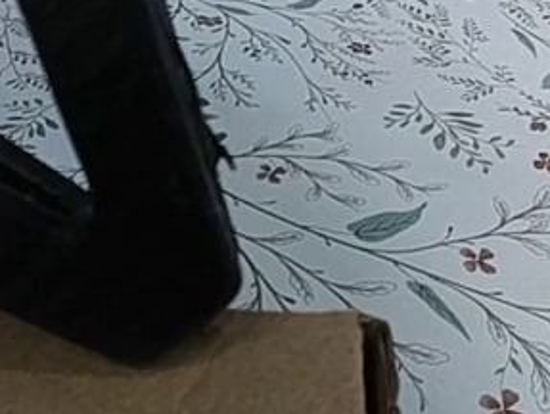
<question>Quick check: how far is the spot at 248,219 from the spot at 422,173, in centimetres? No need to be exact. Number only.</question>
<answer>8</answer>
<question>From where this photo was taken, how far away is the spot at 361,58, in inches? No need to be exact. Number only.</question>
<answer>13</answer>
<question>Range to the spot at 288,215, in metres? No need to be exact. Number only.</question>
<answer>0.24</answer>
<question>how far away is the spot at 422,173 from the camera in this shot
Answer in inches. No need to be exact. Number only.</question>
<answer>10</answer>
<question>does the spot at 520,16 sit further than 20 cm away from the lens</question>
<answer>Yes.</answer>
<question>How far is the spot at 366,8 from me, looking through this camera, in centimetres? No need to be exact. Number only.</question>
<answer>40</answer>
